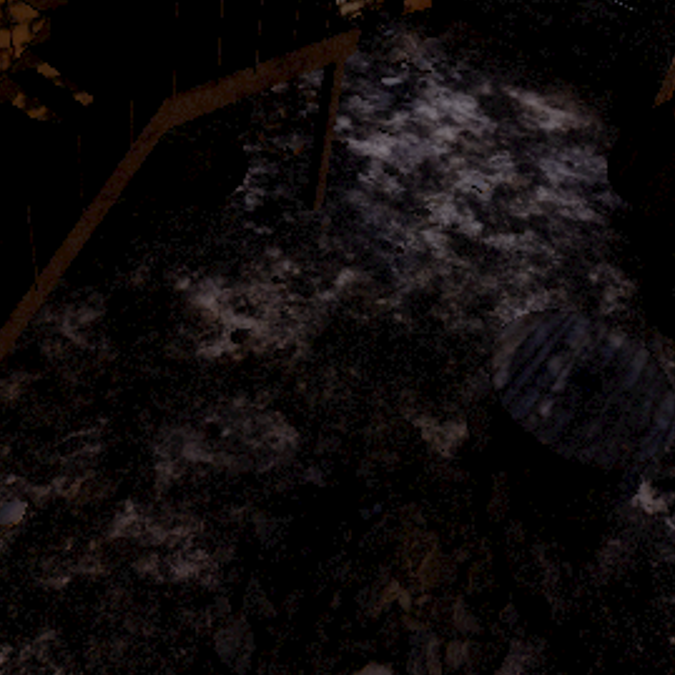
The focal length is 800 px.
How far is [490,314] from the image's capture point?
797 centimetres

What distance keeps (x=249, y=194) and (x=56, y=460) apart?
3.56m

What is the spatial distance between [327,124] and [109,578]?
14.4 feet

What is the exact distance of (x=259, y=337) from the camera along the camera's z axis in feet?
24.3

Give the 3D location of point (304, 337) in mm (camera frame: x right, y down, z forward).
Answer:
(-265, -54, 7471)

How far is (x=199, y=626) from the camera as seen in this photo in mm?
5710

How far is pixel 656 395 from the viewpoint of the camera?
6521mm

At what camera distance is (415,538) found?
6.06 meters

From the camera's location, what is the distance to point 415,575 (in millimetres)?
5931

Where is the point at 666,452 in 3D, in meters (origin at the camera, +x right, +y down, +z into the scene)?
(2.91, 0.97, 7.08)

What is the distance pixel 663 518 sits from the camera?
21.8 ft

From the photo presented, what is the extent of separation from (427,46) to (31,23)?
583 centimetres

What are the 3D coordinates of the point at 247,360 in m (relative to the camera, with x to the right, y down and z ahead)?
(-0.75, 0.14, 7.21)

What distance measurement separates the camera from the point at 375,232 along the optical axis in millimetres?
8589

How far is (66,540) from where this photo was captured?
6007mm
